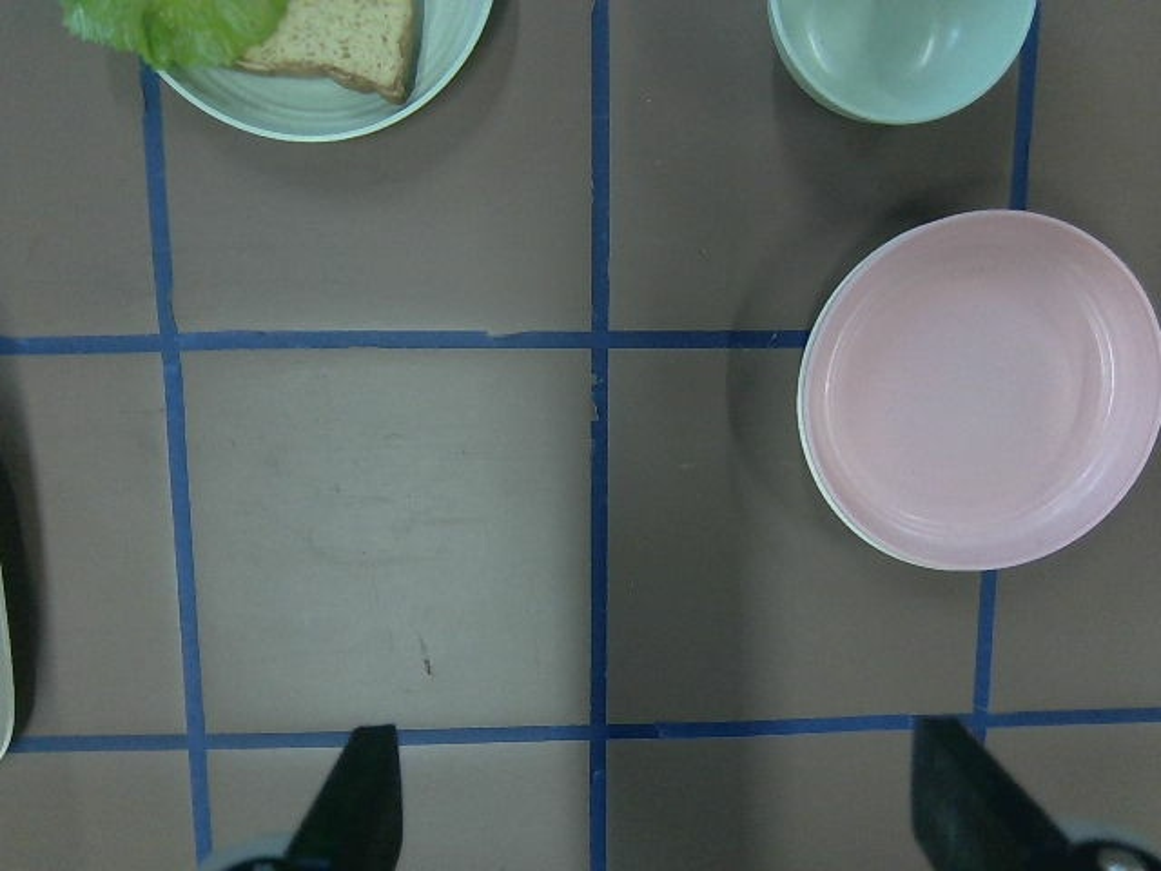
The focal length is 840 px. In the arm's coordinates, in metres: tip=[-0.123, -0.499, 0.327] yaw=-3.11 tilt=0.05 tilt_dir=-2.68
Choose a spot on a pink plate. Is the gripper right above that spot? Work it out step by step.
Pink plate: at (982, 380)
Going straight down, the gripper lands at: (583, 484)
Offset right in the picture ≈ 0.235 m
Offset up in the picture ≈ 0.058 m
Picture right, in the arm's axes = (cos(yaw), sin(yaw)) = (cos(-3.11), sin(-3.11)) = (-1.000, -0.032)
Picture up, in the arm's axes = (-sin(yaw), cos(yaw)) = (0.032, -1.000)
Move = offset right · picture right + offset up · picture up = 0.235 · (-1.000, -0.032) + 0.058 · (0.032, -1.000) = (-0.233, -0.066) m
Goal = tip + move = (-0.123, -0.499) + (-0.233, -0.066) = (-0.356, -0.565) m
Length of the move = √((-0.233)² + (-0.066)²) = 0.242 m
Lined up (within 0.02 m)? 0.242 ≥ 0.02, so no
